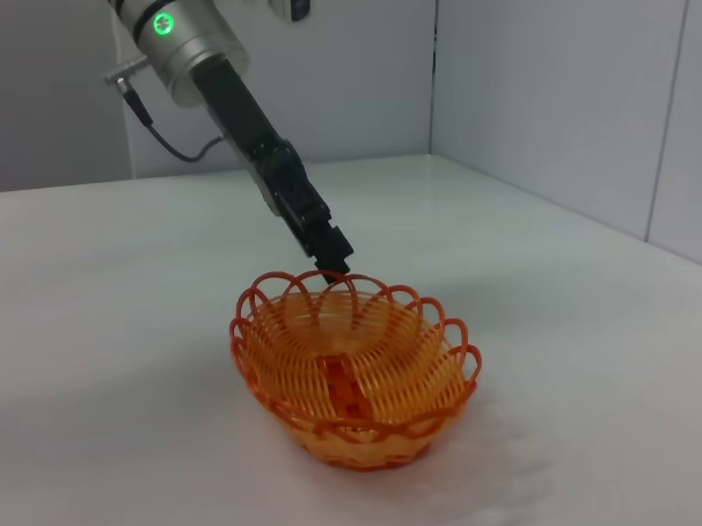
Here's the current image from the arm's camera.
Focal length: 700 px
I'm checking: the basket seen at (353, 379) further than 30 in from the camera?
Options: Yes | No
No
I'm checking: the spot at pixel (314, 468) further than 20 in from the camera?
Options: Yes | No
No
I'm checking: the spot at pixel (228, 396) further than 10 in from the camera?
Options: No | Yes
Yes
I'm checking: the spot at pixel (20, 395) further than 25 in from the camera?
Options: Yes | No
No
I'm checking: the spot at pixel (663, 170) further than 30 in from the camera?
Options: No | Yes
No
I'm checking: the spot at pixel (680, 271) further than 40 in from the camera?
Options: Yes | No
No
